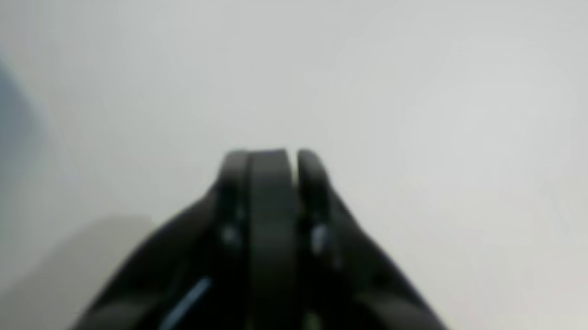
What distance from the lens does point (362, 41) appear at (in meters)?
0.193

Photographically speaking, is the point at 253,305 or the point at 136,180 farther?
the point at 136,180

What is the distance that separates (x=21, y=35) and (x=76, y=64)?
20mm

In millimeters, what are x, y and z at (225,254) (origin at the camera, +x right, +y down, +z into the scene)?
(-11, 14, 92)

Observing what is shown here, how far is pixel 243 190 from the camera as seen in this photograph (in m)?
0.106

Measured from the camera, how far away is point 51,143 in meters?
0.183

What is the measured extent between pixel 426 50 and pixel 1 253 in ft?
0.487

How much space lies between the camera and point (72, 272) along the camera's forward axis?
0.179m

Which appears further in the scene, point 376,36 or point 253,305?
point 376,36

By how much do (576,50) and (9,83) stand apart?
0.180 meters

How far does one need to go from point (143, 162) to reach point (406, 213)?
0.277 ft

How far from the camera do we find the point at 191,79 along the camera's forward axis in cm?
18.8

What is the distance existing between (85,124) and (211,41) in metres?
0.048

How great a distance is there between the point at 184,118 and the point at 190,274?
10.7 centimetres

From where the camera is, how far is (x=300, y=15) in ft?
0.632

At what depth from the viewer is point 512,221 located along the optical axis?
0.189 m

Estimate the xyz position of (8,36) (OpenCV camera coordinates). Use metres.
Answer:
(-0.090, -0.040, 0.186)

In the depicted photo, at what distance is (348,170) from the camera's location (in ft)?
0.617

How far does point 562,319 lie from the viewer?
18.7cm

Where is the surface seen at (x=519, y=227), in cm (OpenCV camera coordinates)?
(7.1, 2.0, 18.9)
